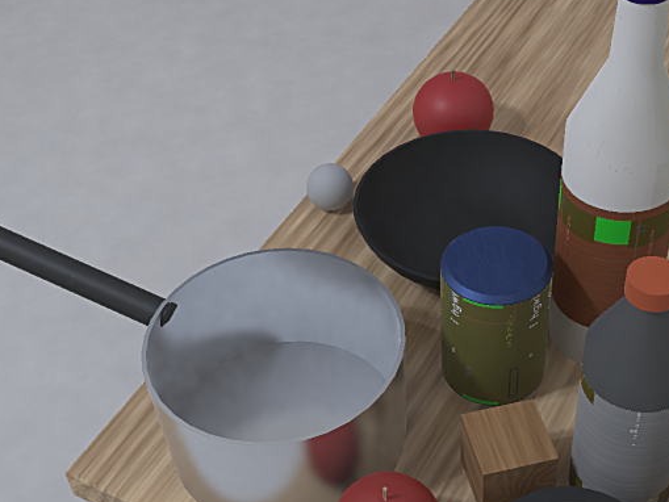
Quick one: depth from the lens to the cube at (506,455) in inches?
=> Depth: 27.0 inches.
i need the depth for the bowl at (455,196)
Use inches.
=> Looks like 36.6 inches.
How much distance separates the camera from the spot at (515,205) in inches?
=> 36.0 inches.
